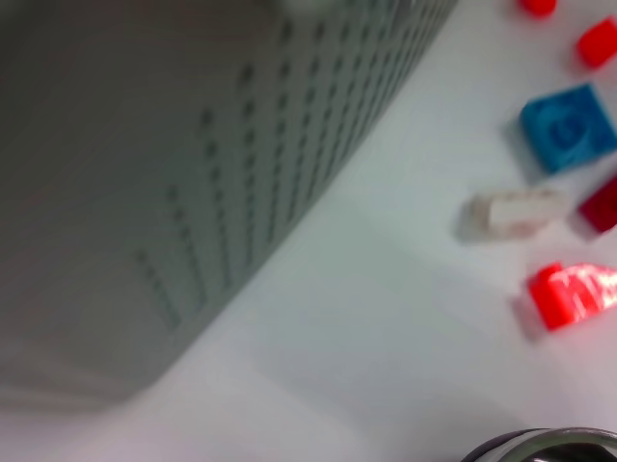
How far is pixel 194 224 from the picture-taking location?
0.393ft

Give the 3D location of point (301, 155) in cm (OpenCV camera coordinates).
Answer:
(0.0, -2.1, 15.7)

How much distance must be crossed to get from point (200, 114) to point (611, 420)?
212 millimetres

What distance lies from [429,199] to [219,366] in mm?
110

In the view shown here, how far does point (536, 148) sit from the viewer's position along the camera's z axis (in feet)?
0.840

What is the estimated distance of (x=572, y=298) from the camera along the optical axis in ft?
0.738

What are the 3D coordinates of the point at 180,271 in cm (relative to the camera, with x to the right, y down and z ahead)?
(-2.8, 0.9, 13.6)

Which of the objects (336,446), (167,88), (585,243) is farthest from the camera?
(585,243)

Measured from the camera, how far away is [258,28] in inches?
3.32

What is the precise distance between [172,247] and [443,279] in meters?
0.147

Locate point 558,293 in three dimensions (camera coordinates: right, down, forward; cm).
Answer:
(9.8, 2.2, 22.6)

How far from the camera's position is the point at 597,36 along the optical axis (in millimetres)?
267

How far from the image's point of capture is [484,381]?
0.227 meters

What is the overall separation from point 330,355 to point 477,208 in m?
0.086

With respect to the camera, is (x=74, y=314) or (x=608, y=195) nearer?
(x=74, y=314)

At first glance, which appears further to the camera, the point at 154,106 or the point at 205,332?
the point at 205,332

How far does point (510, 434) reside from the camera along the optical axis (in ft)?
0.709

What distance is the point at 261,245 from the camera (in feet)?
0.653

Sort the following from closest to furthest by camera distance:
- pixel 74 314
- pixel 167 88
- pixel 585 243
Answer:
pixel 167 88 < pixel 74 314 < pixel 585 243

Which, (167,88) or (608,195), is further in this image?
(608,195)

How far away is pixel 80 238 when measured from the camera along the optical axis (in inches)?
3.23

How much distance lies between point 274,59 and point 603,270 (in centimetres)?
18.4
